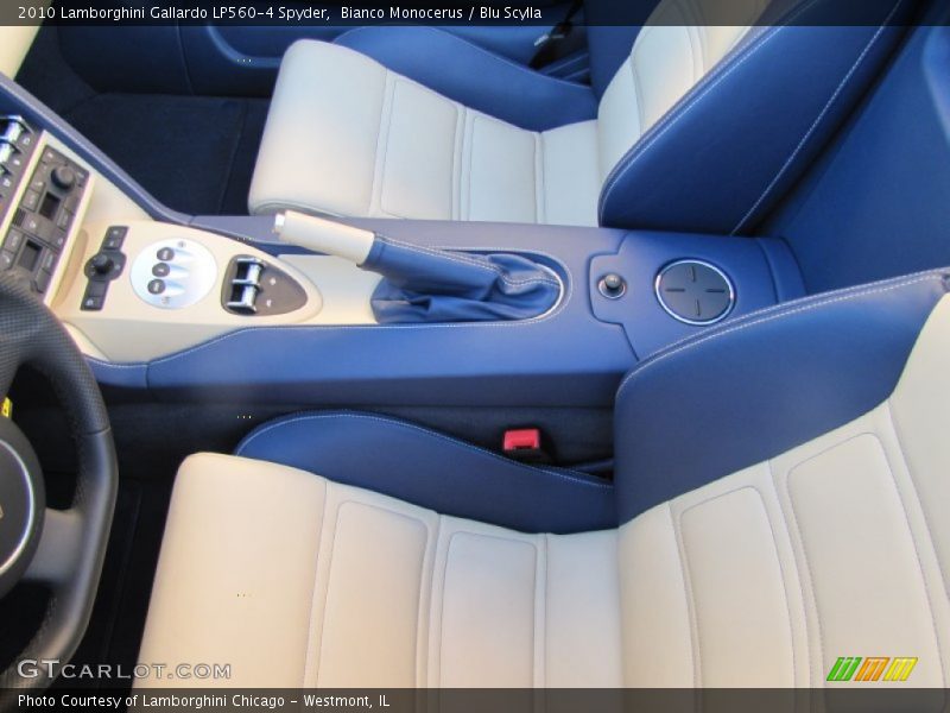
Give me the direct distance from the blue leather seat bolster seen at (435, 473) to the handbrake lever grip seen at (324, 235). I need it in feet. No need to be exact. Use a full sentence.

Measured point to point, the blue leather seat bolster seen at (435, 473) and the handbrake lever grip seen at (324, 235) are 1 foot apart.

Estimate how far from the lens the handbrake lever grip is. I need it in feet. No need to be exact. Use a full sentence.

Relative to the camera, the handbrake lever grip sits at a depth of 5 feet.

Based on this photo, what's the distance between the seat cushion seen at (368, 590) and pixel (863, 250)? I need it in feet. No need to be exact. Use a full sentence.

From the seat cushion seen at (368, 590) to pixel (863, 250) it is 2 feet.

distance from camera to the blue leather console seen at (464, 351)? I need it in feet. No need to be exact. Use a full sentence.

From the lens, the blue leather console seen at (464, 351) is about 5 feet away.

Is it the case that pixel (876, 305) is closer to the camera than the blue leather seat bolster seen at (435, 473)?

yep

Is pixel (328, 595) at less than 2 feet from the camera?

nope

